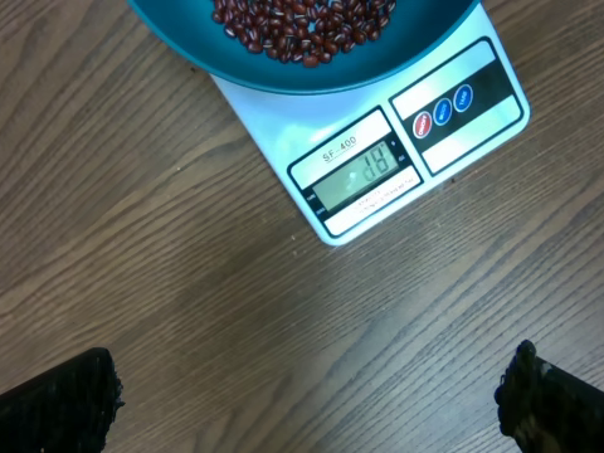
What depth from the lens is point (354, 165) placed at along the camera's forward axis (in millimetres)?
250

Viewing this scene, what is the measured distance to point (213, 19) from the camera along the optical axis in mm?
212

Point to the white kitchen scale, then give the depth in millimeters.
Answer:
(391, 164), 251 millimeters

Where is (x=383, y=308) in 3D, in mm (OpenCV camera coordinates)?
(57, 58, 286)

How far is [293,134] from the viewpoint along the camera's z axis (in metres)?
0.244

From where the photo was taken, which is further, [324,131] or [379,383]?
[379,383]

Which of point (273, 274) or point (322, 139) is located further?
point (273, 274)

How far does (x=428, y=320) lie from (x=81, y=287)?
0.800 feet

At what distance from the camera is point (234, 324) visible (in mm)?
290

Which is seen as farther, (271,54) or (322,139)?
(322,139)

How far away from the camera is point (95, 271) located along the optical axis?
11.22 inches

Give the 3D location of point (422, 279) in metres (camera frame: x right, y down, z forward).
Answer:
(0.084, 0.037, 0.282)

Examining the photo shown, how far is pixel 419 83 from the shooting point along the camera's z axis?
239 mm

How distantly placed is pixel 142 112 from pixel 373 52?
15.2 cm

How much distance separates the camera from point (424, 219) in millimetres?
274

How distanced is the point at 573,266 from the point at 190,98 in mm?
284

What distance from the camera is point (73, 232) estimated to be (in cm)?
28.1

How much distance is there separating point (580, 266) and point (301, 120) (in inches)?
8.61
